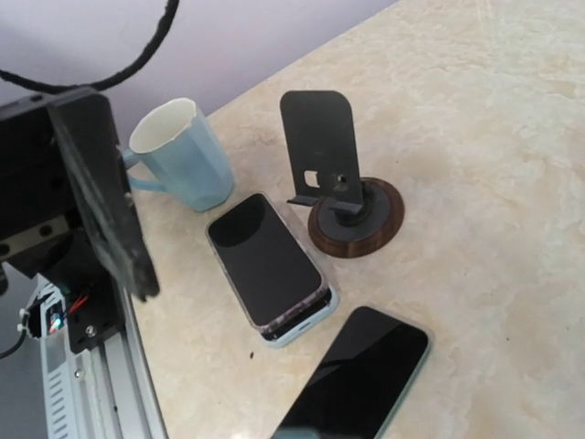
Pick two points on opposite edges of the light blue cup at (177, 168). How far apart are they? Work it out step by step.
True span: about 12.3 cm
Edges: (146, 115), (202, 210)
Apparent span = sqrt((202 - 146)^2 + (210 - 115)^2) = 110 px
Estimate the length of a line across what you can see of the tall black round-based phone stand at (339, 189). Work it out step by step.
True span: about 15.7 cm
Edges: (286, 93), (374, 251)
Apparent span = sqrt((374 - 286)^2 + (251 - 93)^2) = 181 px
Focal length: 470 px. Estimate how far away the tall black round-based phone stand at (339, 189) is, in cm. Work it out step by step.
Distance from the camera = focal length * true span / apparent span = 470 * 15.7 / 181 = 40.8 cm
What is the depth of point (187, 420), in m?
0.374
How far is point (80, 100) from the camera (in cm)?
15.7
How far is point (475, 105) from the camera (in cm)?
47.6
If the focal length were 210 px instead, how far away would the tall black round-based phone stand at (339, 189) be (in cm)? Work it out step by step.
Distance from the camera = focal length * true span / apparent span = 210 * 15.7 / 181 = 18.2 cm
